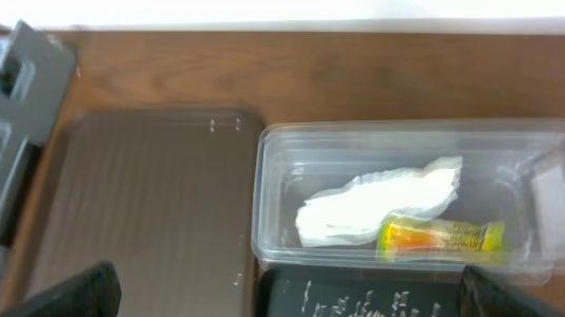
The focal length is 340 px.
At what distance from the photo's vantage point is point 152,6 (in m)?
0.528

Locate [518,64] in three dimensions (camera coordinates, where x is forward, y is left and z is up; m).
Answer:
(0.465, -0.321, 0.127)

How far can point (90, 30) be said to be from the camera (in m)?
0.572

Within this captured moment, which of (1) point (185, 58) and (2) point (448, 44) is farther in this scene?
(1) point (185, 58)

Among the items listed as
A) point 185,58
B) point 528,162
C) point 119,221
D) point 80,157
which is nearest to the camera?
point 528,162

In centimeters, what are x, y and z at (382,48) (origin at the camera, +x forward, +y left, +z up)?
(49.8, -14.4, 15.9)

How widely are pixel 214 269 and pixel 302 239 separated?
4.41 inches

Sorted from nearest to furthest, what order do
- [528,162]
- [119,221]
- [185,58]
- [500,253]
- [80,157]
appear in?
[500,253]
[528,162]
[119,221]
[80,157]
[185,58]

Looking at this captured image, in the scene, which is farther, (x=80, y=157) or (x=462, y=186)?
(x=80, y=157)

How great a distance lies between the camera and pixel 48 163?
0.487 m

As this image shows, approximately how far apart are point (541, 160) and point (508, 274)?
5.21 inches

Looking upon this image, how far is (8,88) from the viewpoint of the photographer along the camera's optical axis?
17.80 inches

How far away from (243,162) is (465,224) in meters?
0.276

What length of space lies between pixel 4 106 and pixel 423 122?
1.701ft

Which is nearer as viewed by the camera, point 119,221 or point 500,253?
point 500,253

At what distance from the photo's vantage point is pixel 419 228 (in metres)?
0.373

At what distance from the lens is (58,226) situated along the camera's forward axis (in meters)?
0.451

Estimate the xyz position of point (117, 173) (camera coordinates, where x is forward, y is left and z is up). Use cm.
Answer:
(46.9, 22.5, -2.1)

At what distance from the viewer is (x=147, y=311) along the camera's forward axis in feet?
1.312

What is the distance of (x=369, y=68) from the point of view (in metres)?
0.488

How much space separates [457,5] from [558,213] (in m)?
0.306

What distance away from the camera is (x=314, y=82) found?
48.8cm

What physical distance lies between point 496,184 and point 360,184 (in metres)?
0.166
